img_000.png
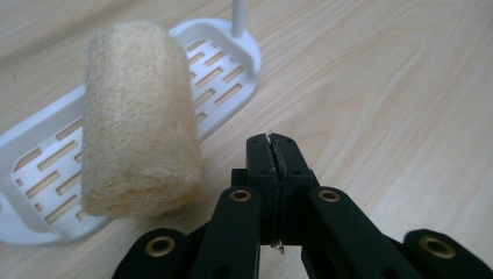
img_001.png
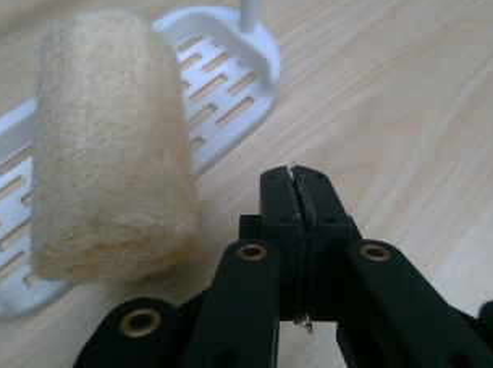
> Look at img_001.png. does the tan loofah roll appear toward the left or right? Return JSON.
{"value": "left"}
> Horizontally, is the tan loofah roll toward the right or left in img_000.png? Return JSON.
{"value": "left"}
